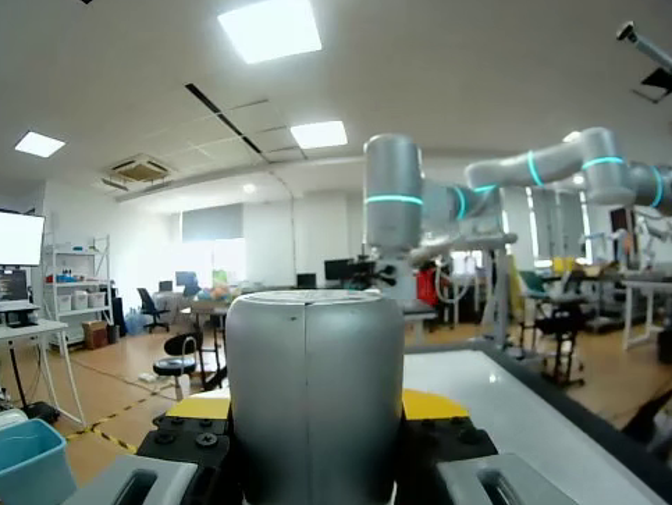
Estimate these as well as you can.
<question>Camera-to-spot at (100, 302) range, in m?</question>
<answer>3.50</answer>
<question>what depth is the spot at (285, 171) at
Use m.</question>
<answer>4.23</answer>
<question>Give the depth of the spot at (540, 95) relative to the camera. Use m.</question>
<answer>2.16</answer>
<question>Kindly provide the distance between the spot at (85, 253) and the spot at (153, 46). Use m.</question>
<answer>3.59</answer>
<question>Less than 0.66 meters between the lens and the spot at (160, 41)?</question>
<answer>no</answer>
<question>Give me the direct distance from the spot at (238, 235) to the spot at (285, 171). Use m.</question>
<answer>1.58</answer>
<question>What's the camera's distance to the spot at (153, 46), in m?</question>
<answer>1.41</answer>
